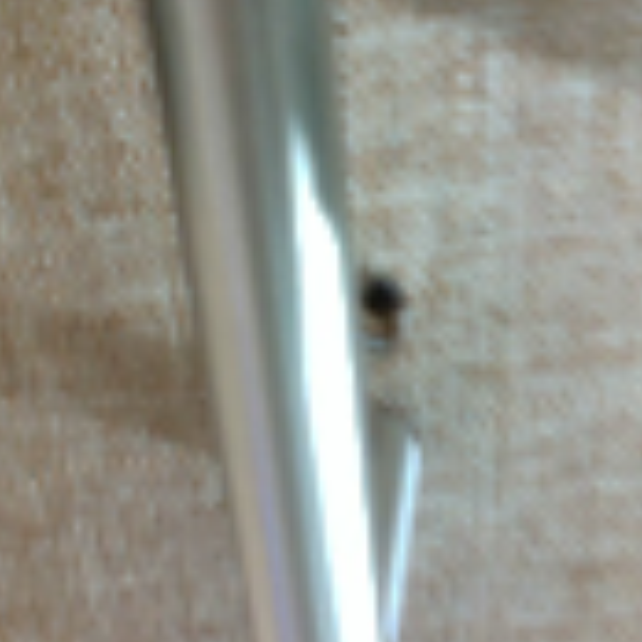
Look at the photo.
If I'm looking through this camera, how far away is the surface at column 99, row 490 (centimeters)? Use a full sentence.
Along the camera's viewing axis, the surface at column 99, row 490 is 11.2 cm out.
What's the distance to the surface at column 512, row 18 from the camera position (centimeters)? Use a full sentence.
In camera coordinates, the surface at column 512, row 18 has a depth of 8.9 cm.
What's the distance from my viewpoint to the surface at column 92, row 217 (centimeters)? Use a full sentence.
The surface at column 92, row 217 has a depth from the camera of 9.8 cm.
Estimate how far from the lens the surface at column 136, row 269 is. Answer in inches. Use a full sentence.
Relative to the camera, the surface at column 136, row 269 sits at a depth of 3.9 in.
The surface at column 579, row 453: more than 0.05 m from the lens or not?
Yes.
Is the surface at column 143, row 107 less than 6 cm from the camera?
No.
